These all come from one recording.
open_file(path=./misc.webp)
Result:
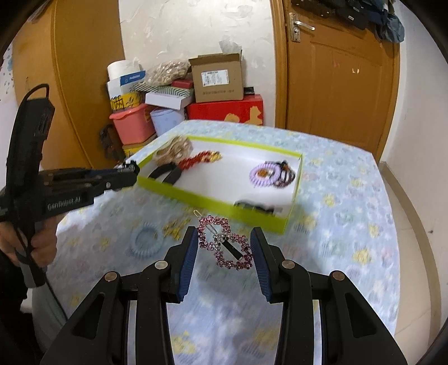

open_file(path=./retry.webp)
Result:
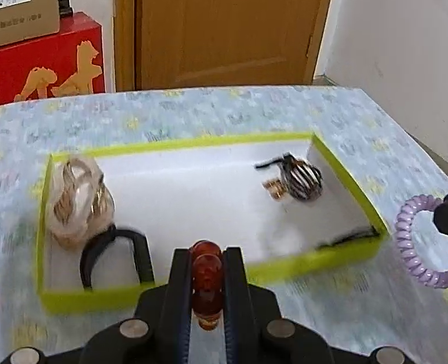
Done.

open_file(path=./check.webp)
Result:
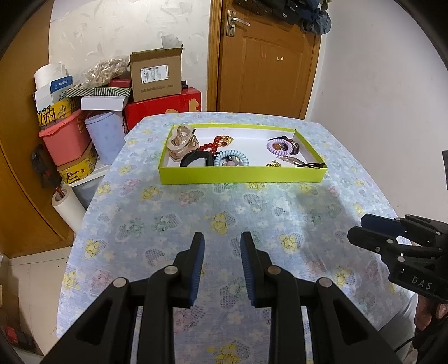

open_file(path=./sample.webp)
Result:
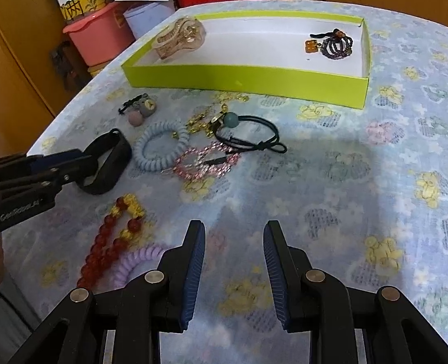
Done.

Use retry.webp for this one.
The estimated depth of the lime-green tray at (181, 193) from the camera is 0.333 m.
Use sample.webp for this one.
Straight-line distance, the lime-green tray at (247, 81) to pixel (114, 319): 0.213 m.
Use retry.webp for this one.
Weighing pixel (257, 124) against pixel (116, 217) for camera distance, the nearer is pixel (116, 217).
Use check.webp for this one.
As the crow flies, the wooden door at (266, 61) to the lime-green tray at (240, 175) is 1.063 m.
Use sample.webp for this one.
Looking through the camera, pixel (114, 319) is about 0.068 m away.
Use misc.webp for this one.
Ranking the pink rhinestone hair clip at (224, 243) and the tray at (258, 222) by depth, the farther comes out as the tray.
